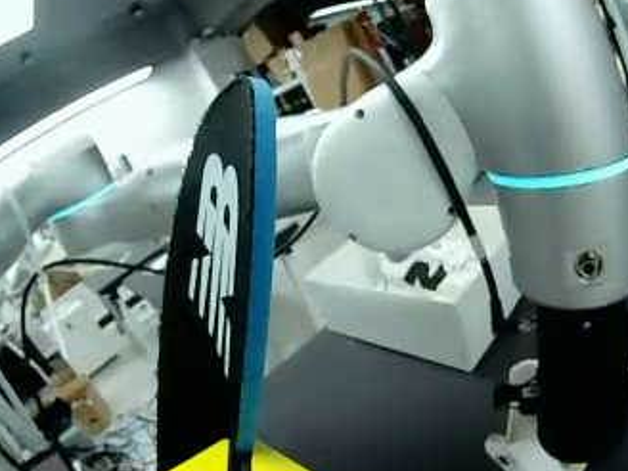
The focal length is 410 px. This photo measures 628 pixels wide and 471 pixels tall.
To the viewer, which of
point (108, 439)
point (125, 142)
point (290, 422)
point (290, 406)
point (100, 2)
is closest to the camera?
point (290, 422)

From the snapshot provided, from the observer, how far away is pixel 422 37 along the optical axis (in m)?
3.248

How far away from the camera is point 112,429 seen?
217.5 cm

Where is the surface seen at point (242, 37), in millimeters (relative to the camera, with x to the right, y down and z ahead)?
(-854, -2736, 5023)

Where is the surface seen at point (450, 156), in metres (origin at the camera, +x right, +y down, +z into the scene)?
(0.079, -0.046, 0.220)

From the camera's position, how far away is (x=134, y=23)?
14.067 feet

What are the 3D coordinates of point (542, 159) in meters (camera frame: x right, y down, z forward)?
(0.114, -0.041, 0.176)

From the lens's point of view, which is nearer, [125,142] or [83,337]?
[83,337]

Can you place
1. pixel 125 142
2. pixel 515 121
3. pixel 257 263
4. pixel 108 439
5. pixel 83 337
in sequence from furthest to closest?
pixel 125 142
pixel 83 337
pixel 108 439
pixel 515 121
pixel 257 263

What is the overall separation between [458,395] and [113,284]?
245.8 centimetres

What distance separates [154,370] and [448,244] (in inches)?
111.18

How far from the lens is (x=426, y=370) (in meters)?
0.649

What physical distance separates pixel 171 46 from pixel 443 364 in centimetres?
511.5

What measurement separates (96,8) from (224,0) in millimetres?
1515

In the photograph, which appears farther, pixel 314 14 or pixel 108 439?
pixel 314 14

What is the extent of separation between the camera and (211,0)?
438.8 cm

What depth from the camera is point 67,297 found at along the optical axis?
350.6 cm

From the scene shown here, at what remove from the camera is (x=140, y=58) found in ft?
14.290

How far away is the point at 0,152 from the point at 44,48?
131.1 cm

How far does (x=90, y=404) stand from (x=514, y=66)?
2.928 metres

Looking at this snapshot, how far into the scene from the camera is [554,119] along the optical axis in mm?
165

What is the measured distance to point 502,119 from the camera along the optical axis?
0.183 meters

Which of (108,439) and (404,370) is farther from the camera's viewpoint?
(108,439)
